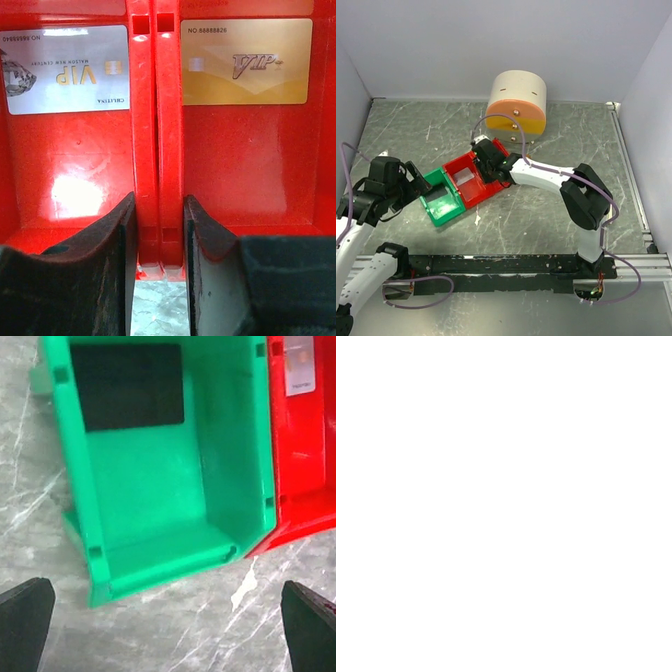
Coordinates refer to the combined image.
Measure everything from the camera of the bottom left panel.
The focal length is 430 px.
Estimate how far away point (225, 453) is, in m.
0.287
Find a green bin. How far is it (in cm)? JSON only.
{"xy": [162, 478], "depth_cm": 31.4}
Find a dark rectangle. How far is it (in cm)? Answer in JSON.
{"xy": [126, 386], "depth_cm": 27.1}
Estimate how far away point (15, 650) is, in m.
0.117
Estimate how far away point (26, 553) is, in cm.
29.0
